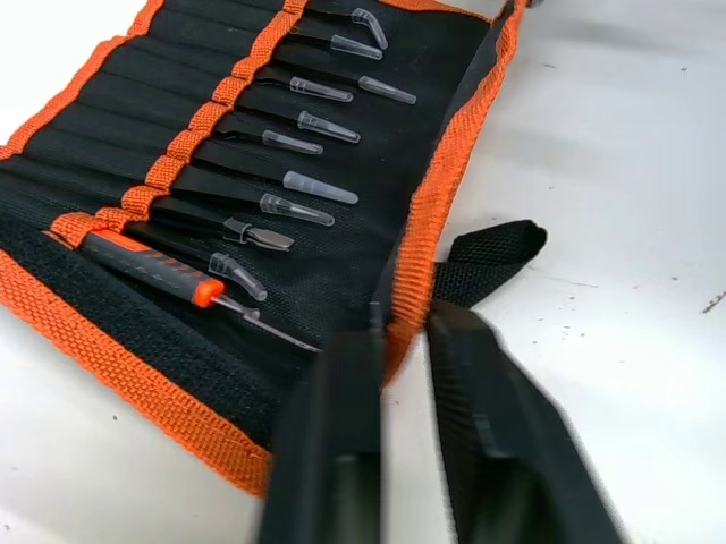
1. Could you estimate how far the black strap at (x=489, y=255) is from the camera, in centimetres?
14 cm
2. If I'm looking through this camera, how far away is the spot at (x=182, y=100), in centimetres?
18 cm
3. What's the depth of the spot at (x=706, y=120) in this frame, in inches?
7 in
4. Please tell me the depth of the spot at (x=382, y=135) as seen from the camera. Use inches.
7 in
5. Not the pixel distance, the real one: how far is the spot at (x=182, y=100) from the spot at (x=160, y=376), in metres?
0.12 m
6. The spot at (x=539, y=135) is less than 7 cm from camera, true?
No
